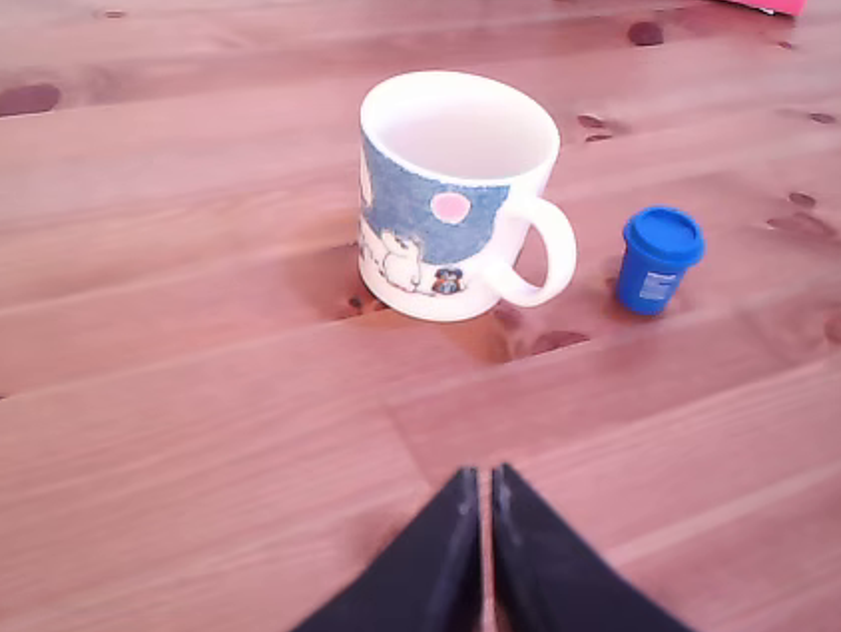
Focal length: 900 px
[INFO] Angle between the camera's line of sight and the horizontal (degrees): 44
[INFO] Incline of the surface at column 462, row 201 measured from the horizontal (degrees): 83
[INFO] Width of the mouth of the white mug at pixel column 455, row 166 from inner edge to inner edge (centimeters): 7.9
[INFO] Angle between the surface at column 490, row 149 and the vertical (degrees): 10
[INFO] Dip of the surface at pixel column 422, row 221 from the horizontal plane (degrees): 81
